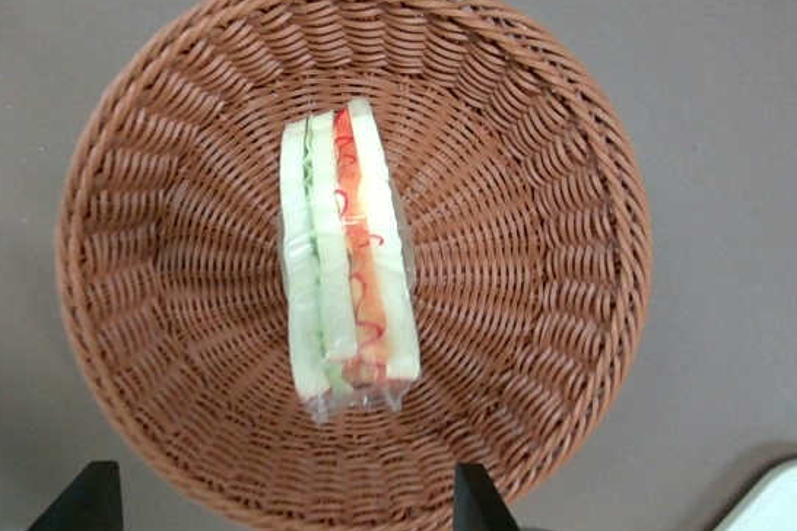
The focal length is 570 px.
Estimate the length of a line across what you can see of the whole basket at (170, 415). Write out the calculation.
Physical span ≈ 28.8 cm
Opposite edges: (80, 368), (623, 138)
Span in pixels = √((623 − 80)² + (368 − 138)²) = 590 px
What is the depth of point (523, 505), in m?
0.355
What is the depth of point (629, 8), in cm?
29.3
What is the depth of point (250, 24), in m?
0.264
